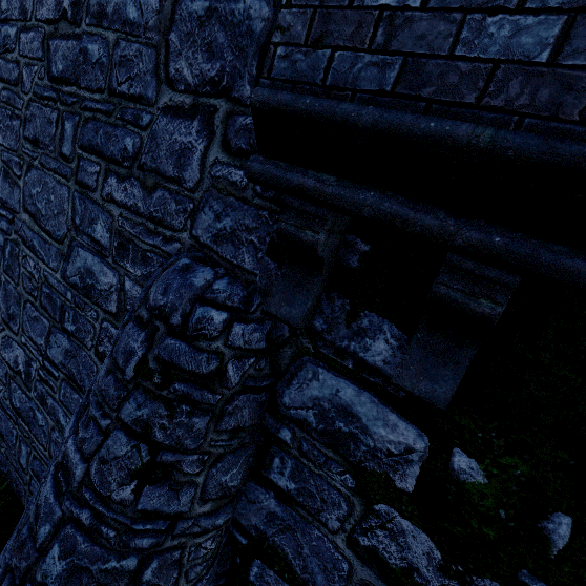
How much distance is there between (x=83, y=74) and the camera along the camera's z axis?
3.75m

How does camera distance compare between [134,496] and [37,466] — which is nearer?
[134,496]

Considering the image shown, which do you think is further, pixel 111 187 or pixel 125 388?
pixel 111 187

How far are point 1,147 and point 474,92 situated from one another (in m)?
6.38

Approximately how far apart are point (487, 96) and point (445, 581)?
2.77 m

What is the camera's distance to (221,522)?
2731mm

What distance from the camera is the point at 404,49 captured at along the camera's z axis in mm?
1632

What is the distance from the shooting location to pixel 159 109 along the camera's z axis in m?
3.18

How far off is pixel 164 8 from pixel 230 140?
152cm

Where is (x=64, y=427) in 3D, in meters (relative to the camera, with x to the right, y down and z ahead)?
(-3.18, 1.88, 4.55)

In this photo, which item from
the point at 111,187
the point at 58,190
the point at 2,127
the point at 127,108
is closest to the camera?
the point at 127,108

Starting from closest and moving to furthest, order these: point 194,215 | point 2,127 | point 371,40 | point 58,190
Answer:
point 371,40, point 194,215, point 58,190, point 2,127

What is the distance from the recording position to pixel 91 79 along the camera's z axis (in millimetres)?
3679

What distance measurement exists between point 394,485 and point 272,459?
1.00 meters

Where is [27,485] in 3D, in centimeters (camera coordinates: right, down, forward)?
(-432, 314, 530)

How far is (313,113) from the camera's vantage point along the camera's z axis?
1797 mm

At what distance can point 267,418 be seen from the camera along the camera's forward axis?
110 inches

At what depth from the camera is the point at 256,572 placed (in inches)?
117

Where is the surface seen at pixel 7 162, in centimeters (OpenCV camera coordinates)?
(-426, -195, 486)

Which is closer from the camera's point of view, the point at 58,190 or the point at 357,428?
the point at 357,428

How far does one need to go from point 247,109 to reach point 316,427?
8.39ft

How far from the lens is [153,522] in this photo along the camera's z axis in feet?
8.02

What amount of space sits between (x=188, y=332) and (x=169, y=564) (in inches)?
70.3
